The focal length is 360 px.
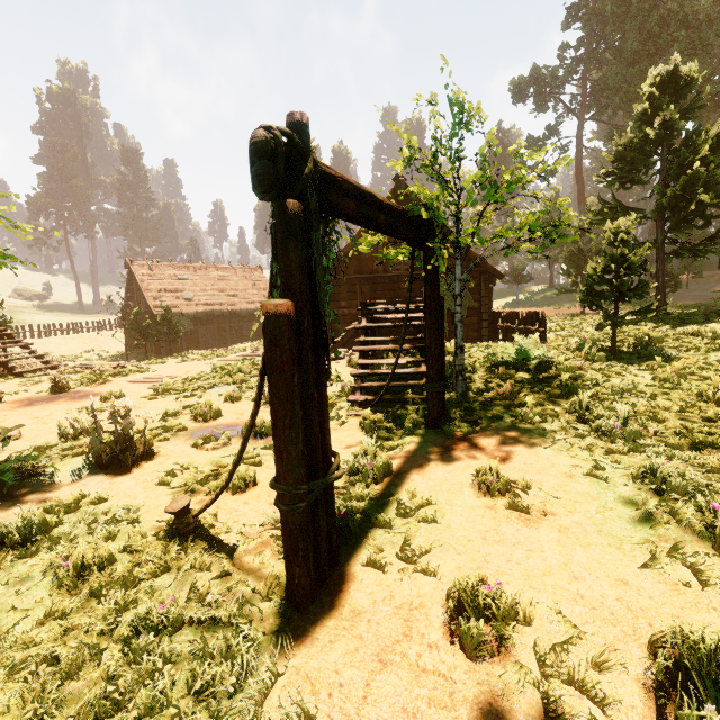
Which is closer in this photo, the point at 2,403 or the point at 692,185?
the point at 2,403

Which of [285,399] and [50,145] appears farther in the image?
[50,145]

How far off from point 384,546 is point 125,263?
3448 centimetres

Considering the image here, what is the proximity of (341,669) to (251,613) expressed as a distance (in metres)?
0.90

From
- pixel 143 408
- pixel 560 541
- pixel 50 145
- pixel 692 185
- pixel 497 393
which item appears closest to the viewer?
pixel 560 541

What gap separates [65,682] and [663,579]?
4.31 meters

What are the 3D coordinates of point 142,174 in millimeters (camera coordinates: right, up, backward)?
(-43915, 37334, -72625)

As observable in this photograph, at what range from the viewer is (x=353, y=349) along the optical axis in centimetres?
841

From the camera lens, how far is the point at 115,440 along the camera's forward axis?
17.9ft

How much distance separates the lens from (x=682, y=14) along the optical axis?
1064 inches

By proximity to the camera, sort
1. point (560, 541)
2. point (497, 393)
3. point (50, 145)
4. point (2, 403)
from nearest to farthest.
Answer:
point (560, 541), point (497, 393), point (2, 403), point (50, 145)

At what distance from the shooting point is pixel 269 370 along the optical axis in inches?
103

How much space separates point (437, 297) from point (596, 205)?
5504 centimetres

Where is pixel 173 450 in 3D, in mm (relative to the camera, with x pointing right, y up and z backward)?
(-3251, -1581, -6285)

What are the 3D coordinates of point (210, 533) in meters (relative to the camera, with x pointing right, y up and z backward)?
(-1.63, -1.90, -3.93)

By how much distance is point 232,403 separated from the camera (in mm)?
9047

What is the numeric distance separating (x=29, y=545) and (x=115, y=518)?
2.42 ft

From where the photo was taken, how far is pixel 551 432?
530cm

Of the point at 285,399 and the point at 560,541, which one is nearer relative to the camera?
the point at 285,399

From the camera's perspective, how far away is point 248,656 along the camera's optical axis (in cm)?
249

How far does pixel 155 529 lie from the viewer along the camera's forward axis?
406cm

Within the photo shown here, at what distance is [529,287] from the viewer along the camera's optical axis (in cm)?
5434

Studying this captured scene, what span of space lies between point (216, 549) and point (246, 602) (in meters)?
0.87
